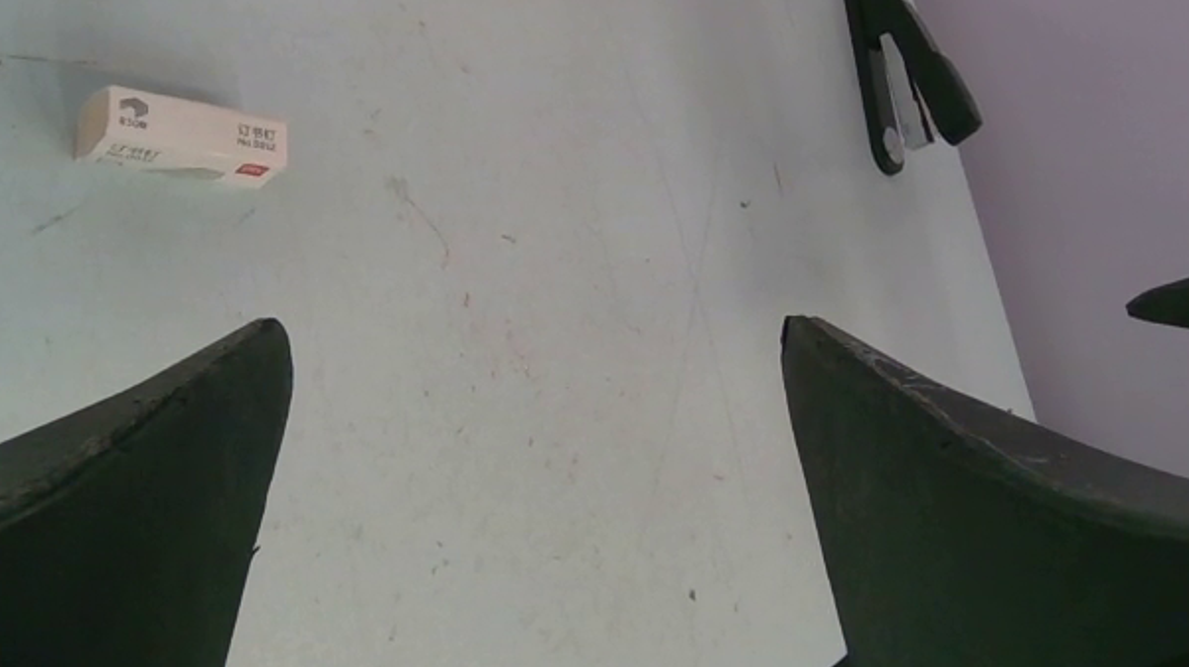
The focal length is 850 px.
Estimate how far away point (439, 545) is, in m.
0.30
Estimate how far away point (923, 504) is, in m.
0.10
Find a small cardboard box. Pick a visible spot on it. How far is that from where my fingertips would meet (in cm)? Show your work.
Where the fingertips would meet: at (534, 337), depth ≈ 14.9 cm
Small cardboard box: at (147, 133), depth ≈ 23.9 cm
Forward = object depth − fingertip depth = 23.9 − 14.9 = 9.0 cm
Right of the fingertips ≈ -11.0 cm
Down from the fingertips ≈ -4.7 cm
Straight-line distance = √(forward² + right² + down²) = √(9.0² + (-11.0)² + (-4.7)²) = 15.0 cm
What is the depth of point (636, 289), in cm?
41.0
